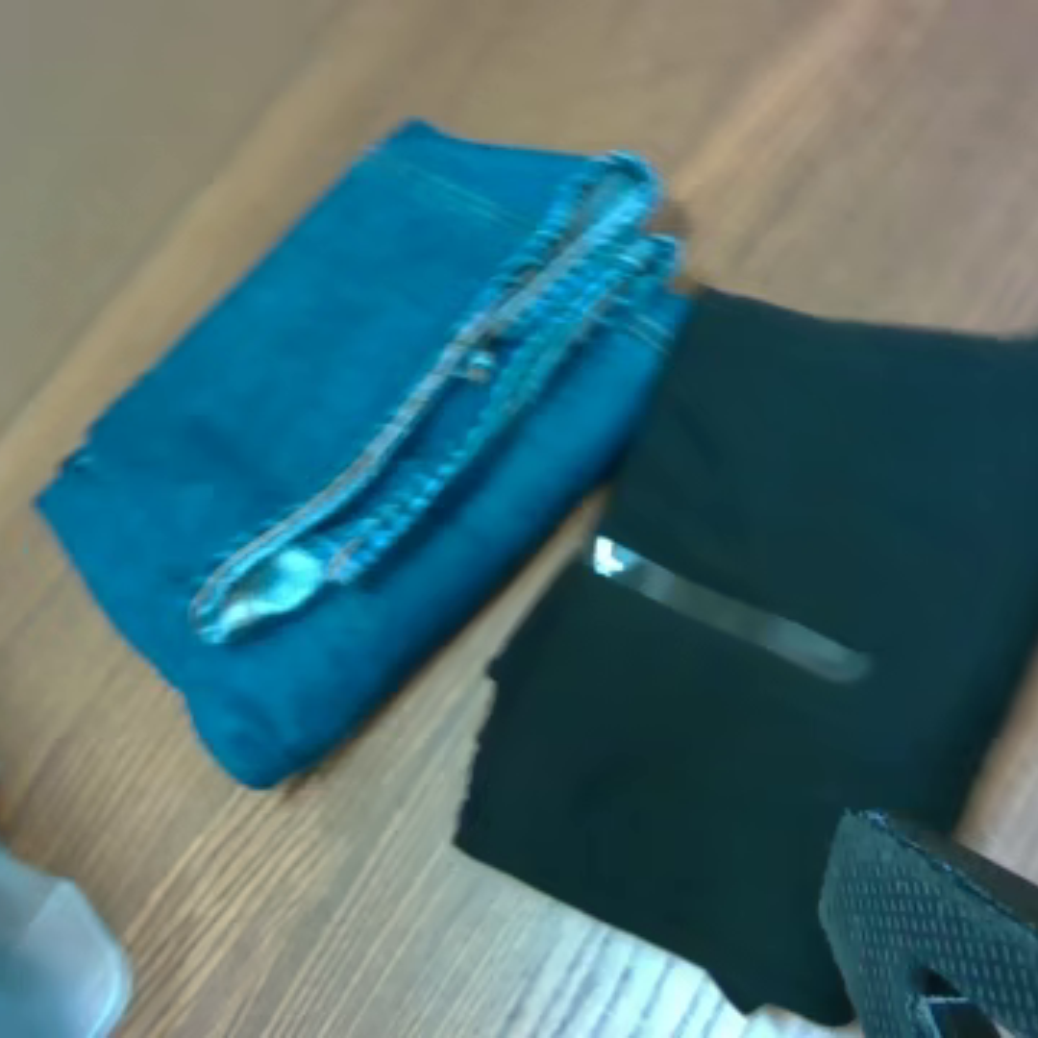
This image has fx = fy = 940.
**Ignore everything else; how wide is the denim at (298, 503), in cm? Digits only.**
32.7

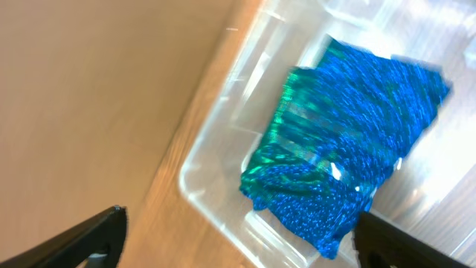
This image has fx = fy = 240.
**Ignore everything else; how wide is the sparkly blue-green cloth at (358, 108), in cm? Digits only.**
16.2

